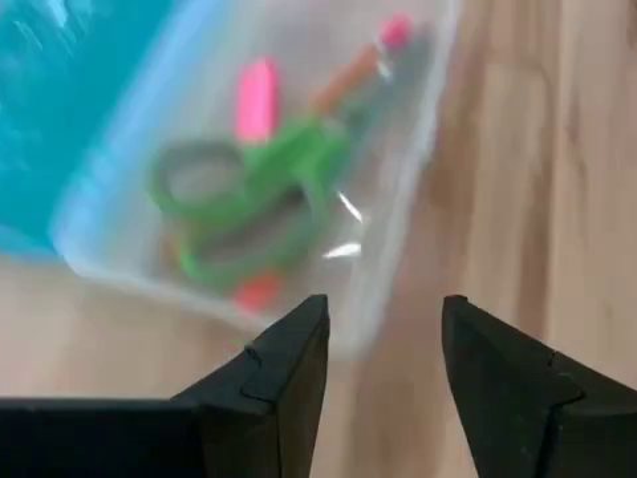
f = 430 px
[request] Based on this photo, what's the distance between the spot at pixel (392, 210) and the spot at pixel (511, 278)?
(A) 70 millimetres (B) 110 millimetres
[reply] A
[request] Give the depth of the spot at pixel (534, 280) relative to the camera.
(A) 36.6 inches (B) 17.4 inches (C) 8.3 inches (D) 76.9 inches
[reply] C
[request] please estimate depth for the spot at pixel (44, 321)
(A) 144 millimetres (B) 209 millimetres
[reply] B
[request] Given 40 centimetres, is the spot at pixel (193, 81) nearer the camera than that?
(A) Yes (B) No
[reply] A
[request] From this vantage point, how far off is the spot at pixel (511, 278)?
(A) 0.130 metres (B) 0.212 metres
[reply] B
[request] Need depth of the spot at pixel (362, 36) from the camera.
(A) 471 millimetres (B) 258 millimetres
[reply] B
